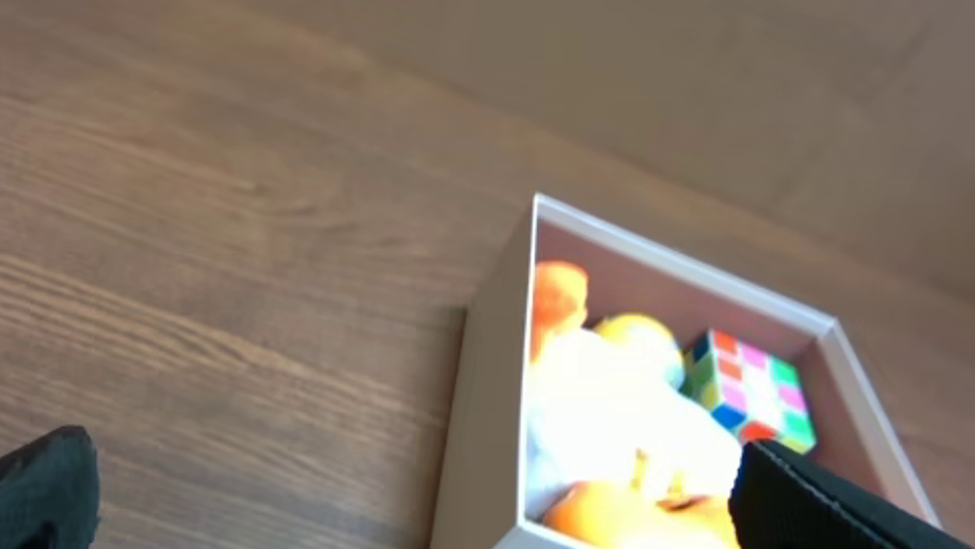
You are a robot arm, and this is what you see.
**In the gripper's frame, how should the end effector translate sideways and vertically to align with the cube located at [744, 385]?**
In gripper coordinates, pointing the fingers straight at the cube located at [744, 385] calls for a shift of 17.8 cm to the right and 15.9 cm down.

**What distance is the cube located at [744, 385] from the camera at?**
Estimated at 35.3 cm.

